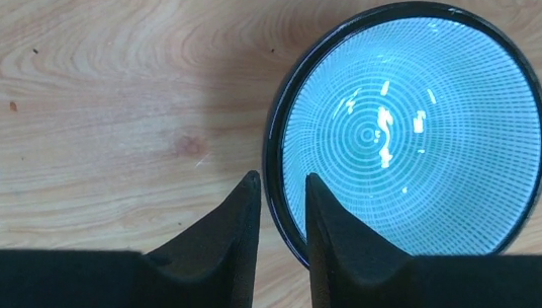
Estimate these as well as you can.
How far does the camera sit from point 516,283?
It's about 3.3 cm away.

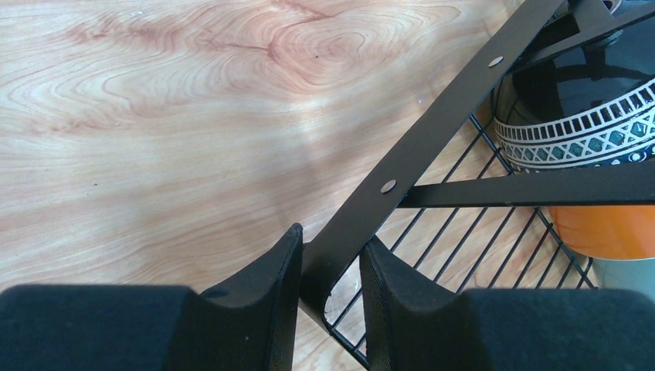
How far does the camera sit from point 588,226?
It's about 20.6 cm away.

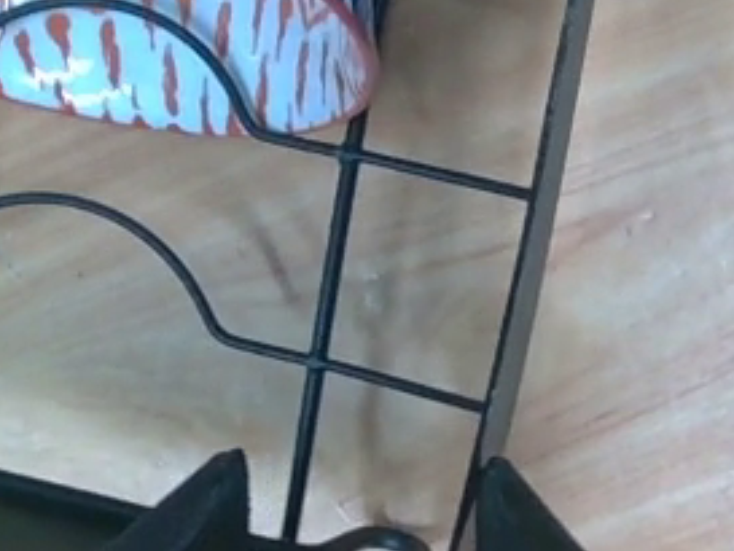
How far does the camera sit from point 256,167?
It's about 22.3 cm away.

